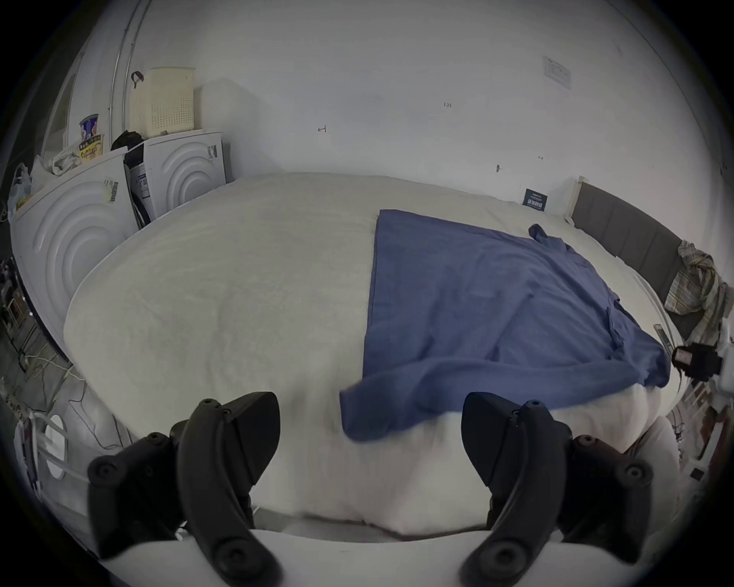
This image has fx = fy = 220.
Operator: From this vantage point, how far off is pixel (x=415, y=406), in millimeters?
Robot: About 162 mm
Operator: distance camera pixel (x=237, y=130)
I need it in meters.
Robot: About 0.927 m
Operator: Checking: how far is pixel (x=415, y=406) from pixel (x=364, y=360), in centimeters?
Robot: About 6.4 cm
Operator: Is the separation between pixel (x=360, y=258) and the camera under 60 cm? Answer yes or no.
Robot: Yes
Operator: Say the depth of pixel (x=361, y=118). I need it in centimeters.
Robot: About 88.4 cm
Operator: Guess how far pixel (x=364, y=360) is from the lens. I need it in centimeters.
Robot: About 19.9 cm
